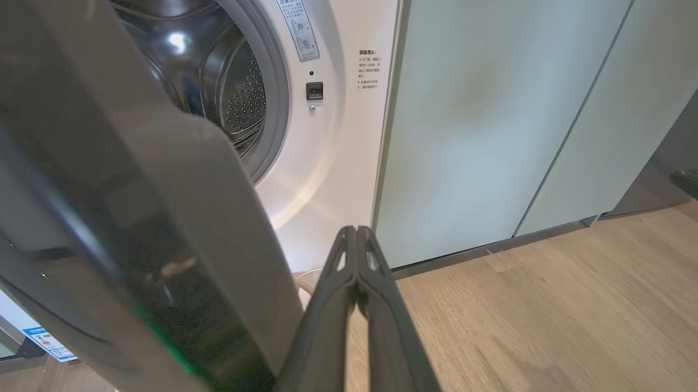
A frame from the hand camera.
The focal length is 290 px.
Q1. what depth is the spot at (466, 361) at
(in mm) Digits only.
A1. 592

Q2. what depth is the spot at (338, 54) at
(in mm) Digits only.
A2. 334

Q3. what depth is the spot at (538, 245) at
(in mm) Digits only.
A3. 876

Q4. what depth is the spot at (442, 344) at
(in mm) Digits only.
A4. 619

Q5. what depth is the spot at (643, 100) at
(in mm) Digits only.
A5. 589

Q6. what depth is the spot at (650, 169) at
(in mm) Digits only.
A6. 806

